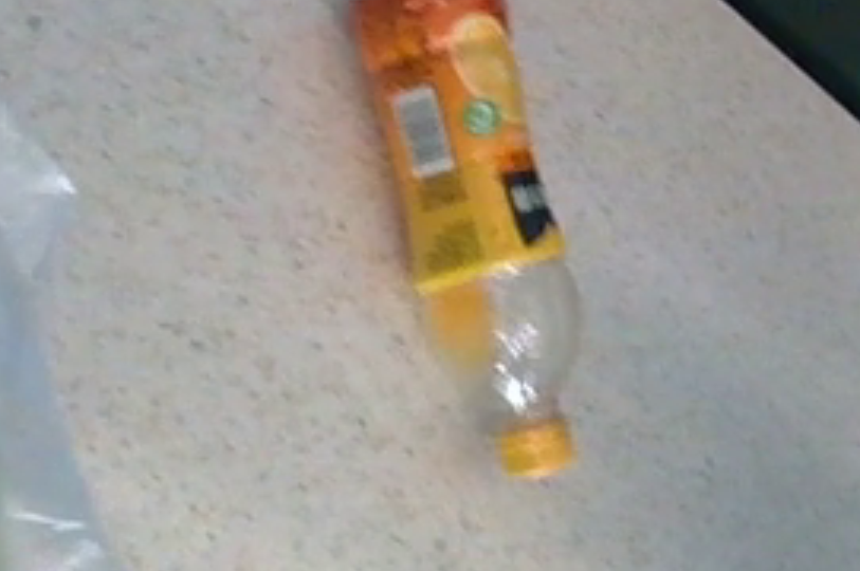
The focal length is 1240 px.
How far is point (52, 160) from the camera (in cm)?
41.6
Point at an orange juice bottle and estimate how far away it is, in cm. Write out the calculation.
Location: (496, 280)
Edge pixels: (411, 242), (547, 208)
Apparent span = √((547 − 411)² + (242 − 208)²) = 140 px
True span ≈ 5.5 cm
Distance = focal length × true span / apparent span = 1240 × 5.5 / 140 = 48.7 cm
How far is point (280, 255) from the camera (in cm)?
48.0
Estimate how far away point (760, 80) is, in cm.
71.4
